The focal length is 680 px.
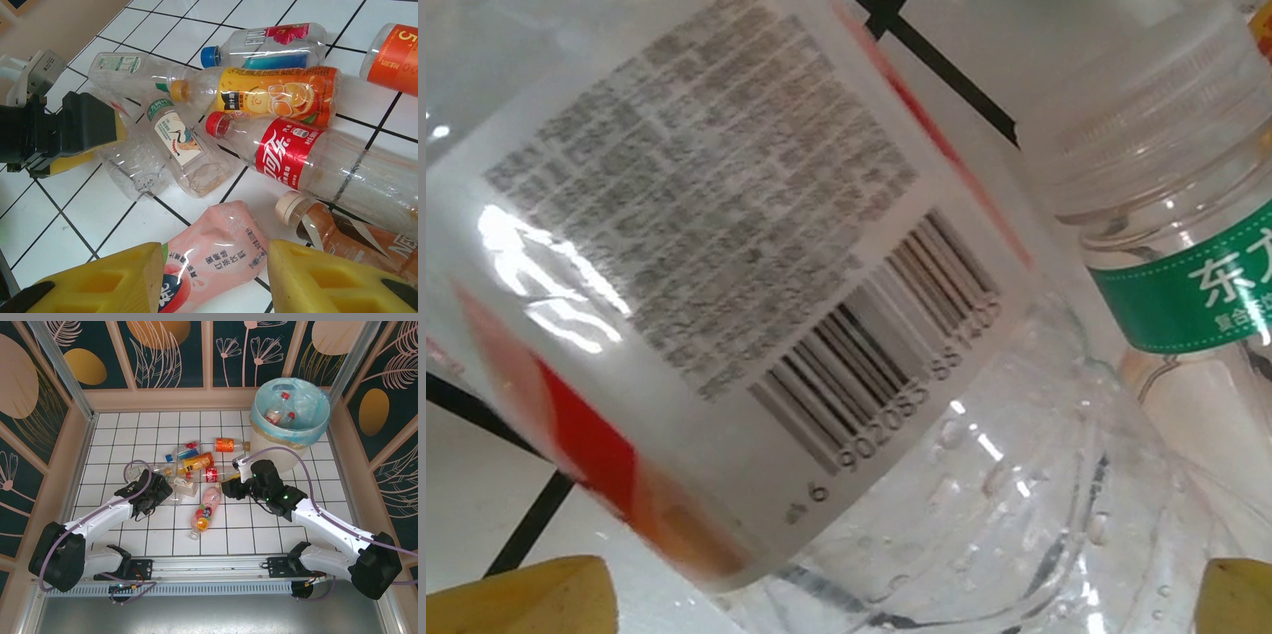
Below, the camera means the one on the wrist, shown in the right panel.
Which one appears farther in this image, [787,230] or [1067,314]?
[1067,314]

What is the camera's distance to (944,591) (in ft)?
0.462

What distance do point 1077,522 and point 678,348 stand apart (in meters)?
0.112

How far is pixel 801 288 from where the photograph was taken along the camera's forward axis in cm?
7.2

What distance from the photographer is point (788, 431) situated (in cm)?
7.1

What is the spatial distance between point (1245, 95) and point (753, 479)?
94 mm

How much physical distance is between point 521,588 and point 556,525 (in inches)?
1.57

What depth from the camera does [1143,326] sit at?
11.8 cm

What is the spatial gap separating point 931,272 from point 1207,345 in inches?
2.45

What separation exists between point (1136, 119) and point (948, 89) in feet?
0.139

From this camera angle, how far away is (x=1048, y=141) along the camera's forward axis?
0.115m

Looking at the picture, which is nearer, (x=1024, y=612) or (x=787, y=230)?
(x=787, y=230)

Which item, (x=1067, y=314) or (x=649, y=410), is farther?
(x=1067, y=314)

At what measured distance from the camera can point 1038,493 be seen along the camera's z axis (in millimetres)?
145

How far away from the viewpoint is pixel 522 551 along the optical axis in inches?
4.65

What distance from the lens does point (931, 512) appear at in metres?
0.139

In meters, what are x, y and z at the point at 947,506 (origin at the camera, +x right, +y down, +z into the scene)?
(0.020, 0.040, 0.139)

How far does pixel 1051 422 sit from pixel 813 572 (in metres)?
0.060

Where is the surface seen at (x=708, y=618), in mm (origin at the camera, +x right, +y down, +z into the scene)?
(-26, 57, 128)

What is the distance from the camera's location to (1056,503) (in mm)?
146

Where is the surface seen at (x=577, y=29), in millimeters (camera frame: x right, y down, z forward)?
(-44, -47, 116)
